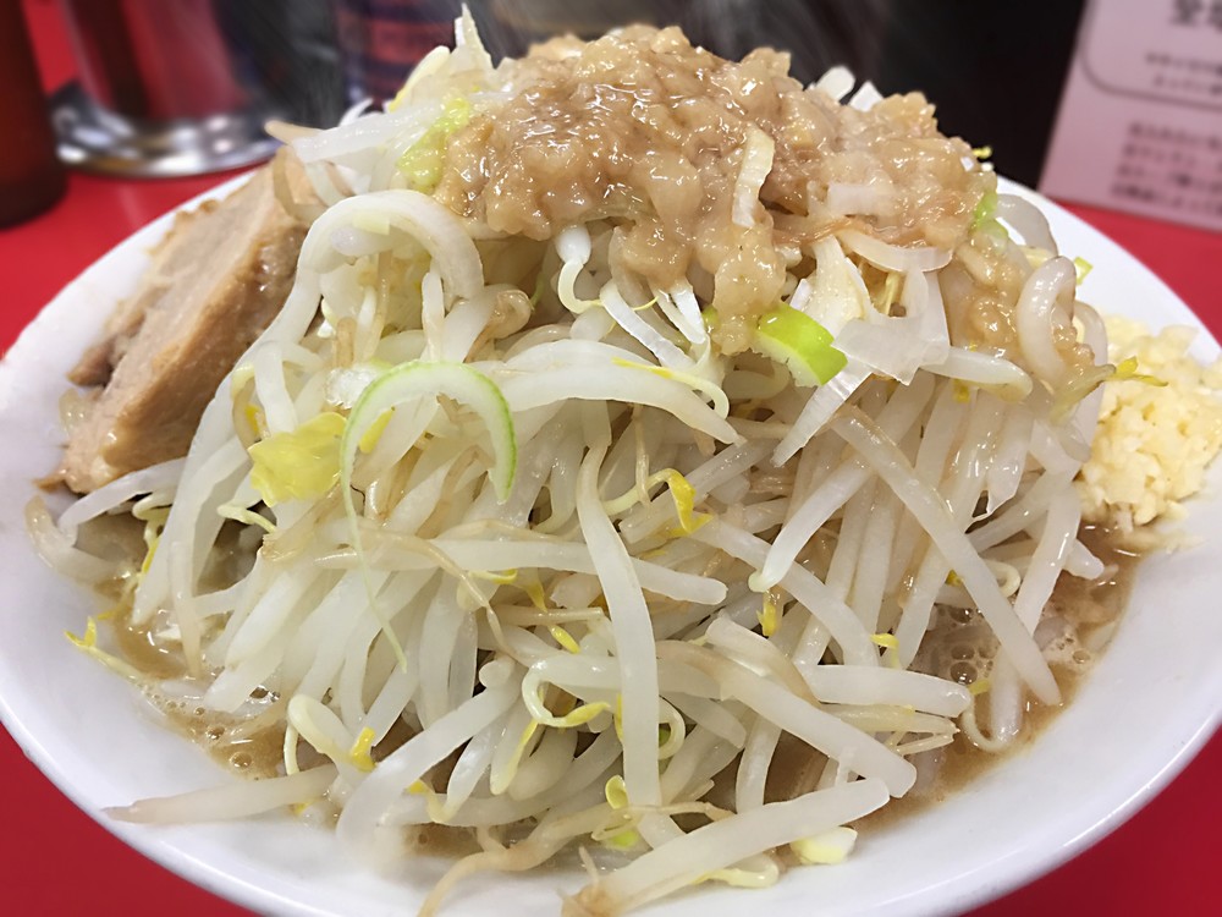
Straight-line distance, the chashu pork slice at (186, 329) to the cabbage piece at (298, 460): 5.4 centimeters.
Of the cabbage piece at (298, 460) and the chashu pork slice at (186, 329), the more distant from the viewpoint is the chashu pork slice.
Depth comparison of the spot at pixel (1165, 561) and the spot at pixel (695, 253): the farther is the spot at pixel (1165, 561).
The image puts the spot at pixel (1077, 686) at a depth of 22.8 centimeters.
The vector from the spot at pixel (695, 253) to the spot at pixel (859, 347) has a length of 2.8 centimeters.
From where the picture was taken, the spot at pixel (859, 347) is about 20.7 centimeters away.
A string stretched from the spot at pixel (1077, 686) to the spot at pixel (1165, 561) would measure 3.1 centimeters.
